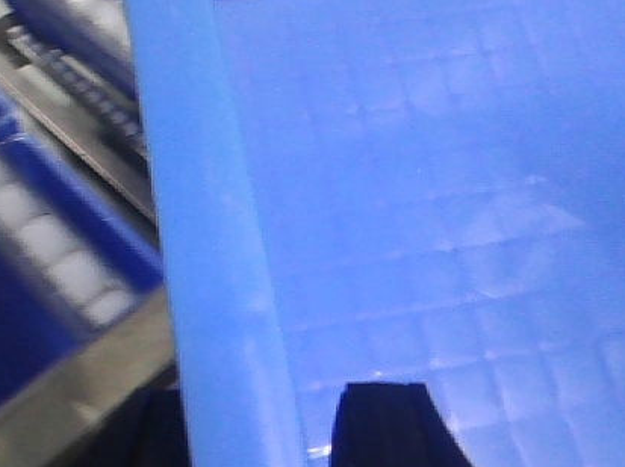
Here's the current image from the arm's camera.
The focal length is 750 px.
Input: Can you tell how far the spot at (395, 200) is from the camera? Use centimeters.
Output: roughly 29.4 centimeters
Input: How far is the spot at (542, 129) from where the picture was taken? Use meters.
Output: roughly 0.317 meters
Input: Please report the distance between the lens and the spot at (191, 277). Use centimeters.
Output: roughly 11.8 centimeters
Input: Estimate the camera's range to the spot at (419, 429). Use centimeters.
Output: roughly 9.6 centimeters
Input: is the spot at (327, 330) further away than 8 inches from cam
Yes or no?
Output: yes
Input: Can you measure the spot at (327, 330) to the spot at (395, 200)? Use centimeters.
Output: roughly 5.9 centimeters
